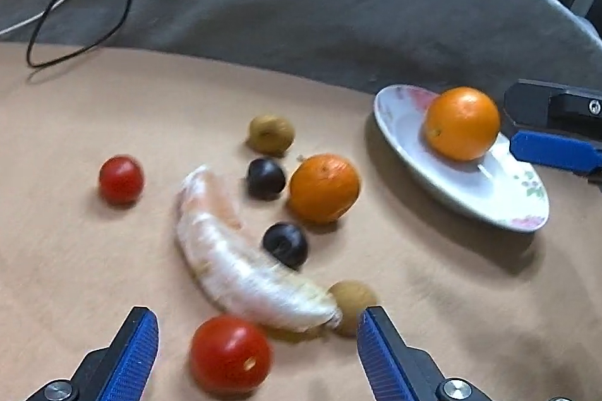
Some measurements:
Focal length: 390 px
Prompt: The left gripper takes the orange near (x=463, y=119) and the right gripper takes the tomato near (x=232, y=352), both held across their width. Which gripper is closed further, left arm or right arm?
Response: Right arm.

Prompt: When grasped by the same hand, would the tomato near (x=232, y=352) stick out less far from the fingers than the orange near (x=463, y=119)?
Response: Yes.

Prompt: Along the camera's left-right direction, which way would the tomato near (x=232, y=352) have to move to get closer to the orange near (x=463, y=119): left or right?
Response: Right.

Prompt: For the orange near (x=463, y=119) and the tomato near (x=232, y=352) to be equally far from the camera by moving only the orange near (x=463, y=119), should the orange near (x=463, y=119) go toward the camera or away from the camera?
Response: Toward the camera.

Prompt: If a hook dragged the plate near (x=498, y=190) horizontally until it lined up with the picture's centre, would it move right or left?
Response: Left.

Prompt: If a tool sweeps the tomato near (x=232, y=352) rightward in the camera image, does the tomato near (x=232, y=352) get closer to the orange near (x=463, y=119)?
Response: Yes.

